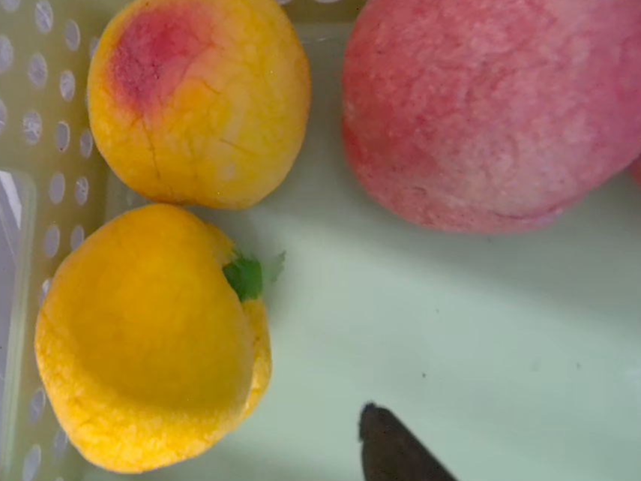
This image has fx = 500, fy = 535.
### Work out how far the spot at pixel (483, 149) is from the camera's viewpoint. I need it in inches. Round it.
around 4 in

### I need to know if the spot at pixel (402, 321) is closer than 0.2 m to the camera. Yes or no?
yes

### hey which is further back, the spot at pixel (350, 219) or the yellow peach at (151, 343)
the spot at pixel (350, 219)

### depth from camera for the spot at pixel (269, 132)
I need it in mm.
around 123 mm

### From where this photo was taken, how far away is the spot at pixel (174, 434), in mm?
around 120 mm

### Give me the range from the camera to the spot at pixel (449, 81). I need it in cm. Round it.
around 11 cm

